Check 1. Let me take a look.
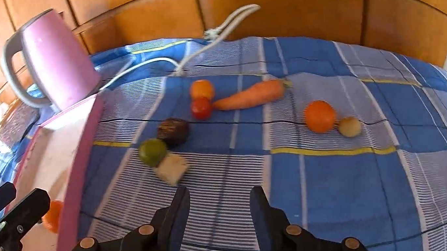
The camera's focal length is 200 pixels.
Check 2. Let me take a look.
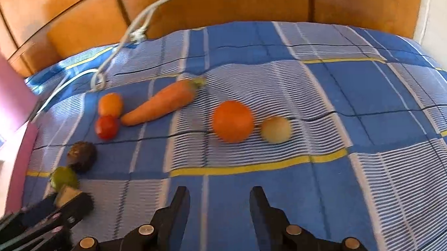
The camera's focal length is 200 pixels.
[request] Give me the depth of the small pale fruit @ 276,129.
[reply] Estimated at 16.8cm.
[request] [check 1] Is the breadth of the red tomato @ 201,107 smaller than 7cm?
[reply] yep
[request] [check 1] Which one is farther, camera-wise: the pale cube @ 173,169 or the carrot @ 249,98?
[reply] The carrot.
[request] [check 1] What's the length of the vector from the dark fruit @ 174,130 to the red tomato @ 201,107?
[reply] That's roughly 5.0cm.
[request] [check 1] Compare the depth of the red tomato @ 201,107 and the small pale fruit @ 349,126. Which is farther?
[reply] That's the red tomato.
